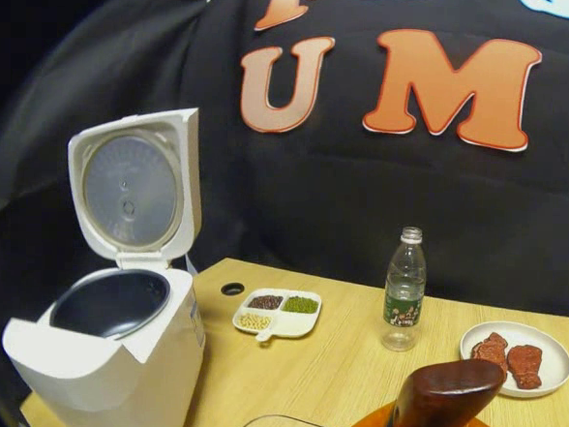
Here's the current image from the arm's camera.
between the wooden spoon at (444, 399) and the table at (336, 369) which is further from camera
A. the table B. the wooden spoon
=> A
For this image, determine the depth of the surface at (469, 330).
A. 0.195 meters B. 0.425 meters
=> B
In this picture, how far from the camera is the surface at (184, 123)?
A. 0.569 meters B. 0.372 meters
=> B
Could you estimate how far the surface at (196, 353) is from the camera?
A. 0.399 meters B. 0.197 meters
=> A
At what distance from the camera does the surface at (269, 183) appear?
A. 0.900 meters B. 1.292 meters
=> A
Work out how far the wooden spoon at (444, 399) is from the surface at (184, 123).
A. 0.404 meters B. 0.257 meters
=> A
Which has the larger distance to the camera, the surface at (164, 278) or the surface at (253, 68)?
A. the surface at (253, 68) B. the surface at (164, 278)
=> A
